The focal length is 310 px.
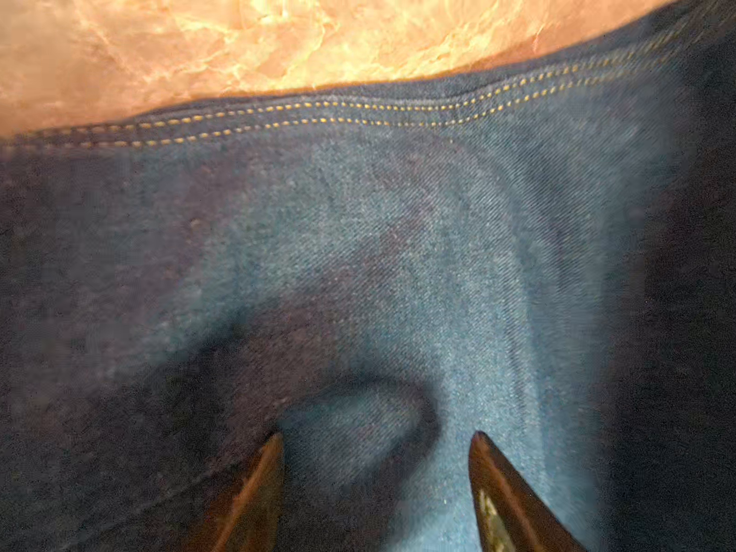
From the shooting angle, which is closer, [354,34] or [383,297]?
[383,297]

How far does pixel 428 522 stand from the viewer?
110 mm

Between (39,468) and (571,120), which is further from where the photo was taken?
(571,120)

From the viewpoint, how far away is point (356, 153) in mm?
108

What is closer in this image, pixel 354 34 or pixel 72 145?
pixel 72 145

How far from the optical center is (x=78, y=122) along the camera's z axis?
0.098 meters

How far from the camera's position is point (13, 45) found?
3.75 inches

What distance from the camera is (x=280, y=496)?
0.093 m

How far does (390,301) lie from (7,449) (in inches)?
4.15

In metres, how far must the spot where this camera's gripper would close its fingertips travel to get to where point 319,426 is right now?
0.020

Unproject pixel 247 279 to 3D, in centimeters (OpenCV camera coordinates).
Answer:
(-3.7, 0.1, 9.8)

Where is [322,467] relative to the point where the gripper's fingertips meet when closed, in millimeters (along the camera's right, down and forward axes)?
(-16, 7, 6)

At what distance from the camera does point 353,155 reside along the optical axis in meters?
0.108

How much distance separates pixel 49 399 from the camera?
84 millimetres

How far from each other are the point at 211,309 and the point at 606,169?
156mm

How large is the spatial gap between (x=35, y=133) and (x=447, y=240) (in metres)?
0.130

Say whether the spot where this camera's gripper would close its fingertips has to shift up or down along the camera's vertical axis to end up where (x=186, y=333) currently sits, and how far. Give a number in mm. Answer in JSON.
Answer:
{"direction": "up", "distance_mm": 35}

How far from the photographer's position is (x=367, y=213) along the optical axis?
104mm

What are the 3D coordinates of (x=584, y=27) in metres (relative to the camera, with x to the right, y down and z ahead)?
(0.115, -0.123, 0.160)

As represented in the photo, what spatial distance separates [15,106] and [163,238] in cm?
5.6

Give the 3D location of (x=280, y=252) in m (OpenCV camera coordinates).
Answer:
(-0.028, -0.007, 0.100)

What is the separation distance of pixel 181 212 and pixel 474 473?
0.371 feet

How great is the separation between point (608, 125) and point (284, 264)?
143 millimetres

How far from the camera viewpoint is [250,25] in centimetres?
11.6

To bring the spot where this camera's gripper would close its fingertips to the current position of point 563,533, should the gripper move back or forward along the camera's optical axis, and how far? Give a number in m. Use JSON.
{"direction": "back", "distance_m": 0.035}
